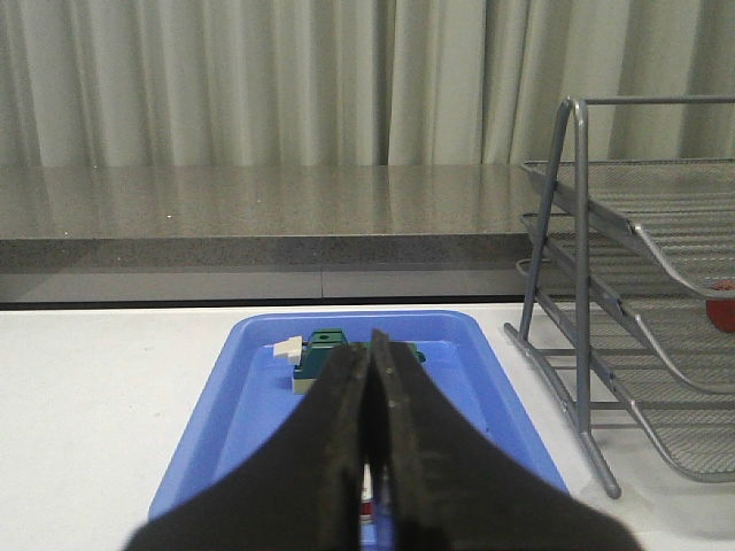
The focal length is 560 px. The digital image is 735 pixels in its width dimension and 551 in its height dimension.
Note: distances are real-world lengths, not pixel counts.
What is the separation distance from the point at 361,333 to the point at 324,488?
1.855ft

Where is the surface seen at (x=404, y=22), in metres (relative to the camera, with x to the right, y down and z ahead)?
(0.077, -0.485, 1.205)

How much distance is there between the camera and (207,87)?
1.269m

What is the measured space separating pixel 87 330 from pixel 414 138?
2.773 feet

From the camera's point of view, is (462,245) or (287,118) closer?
(462,245)

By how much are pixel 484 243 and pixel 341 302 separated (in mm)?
201

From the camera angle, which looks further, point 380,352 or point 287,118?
point 287,118

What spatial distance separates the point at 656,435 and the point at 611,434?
10.7 cm

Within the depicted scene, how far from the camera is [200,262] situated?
2.361 feet

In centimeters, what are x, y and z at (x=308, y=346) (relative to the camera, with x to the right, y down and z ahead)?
(-5.7, 9.1, 53.4)

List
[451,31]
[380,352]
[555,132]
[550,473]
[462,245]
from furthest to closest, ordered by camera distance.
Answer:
[451,31], [462,245], [555,132], [550,473], [380,352]

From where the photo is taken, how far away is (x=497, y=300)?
74.8 cm

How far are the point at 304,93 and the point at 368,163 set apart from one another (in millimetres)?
207

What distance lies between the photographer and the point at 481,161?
1.310 metres

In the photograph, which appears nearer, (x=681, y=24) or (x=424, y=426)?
(x=424, y=426)

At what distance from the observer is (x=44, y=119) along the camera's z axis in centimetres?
121.9

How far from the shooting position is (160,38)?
1.206 m

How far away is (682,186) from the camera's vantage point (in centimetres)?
63.9

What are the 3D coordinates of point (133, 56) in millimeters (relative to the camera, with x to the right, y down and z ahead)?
(-515, -424, 1245)

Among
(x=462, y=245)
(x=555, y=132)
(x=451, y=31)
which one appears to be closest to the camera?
(x=555, y=132)

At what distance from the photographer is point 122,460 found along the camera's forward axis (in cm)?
44.2

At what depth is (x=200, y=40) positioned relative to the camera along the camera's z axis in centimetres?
124.0

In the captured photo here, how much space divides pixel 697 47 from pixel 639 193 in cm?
82.3
